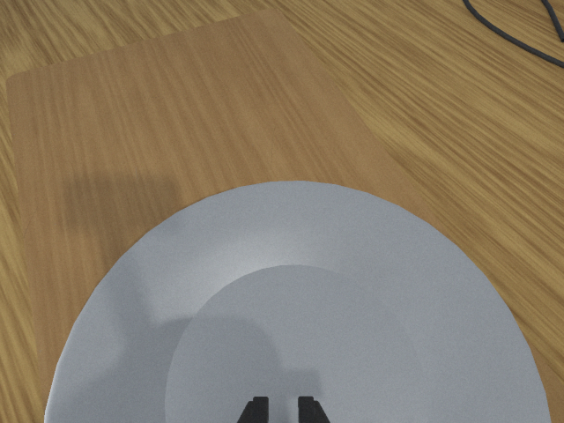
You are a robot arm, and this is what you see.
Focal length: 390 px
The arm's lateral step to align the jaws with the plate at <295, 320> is 7 mm to the right.
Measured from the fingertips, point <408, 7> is 360 mm away.
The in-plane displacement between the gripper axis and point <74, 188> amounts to 136 mm to the left and 73 mm up.
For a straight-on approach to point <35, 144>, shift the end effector 174 mm to the left and 103 mm up.
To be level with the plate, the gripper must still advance 66 mm.
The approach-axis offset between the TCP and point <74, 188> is 123 mm.
